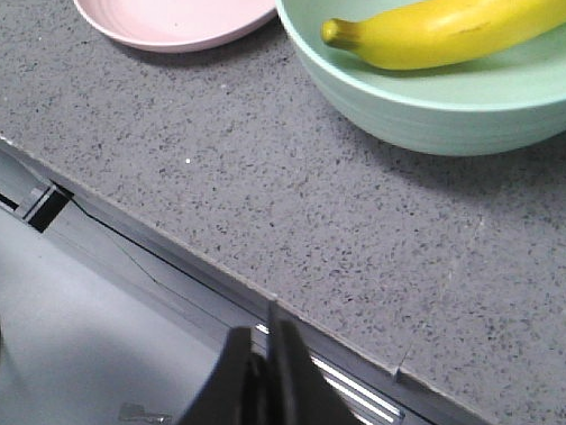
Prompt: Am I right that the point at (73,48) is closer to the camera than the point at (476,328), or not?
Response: nope

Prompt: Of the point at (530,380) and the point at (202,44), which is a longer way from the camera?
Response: the point at (202,44)

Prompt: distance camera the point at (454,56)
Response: approx. 0.324 meters

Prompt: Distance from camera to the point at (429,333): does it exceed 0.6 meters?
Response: nope

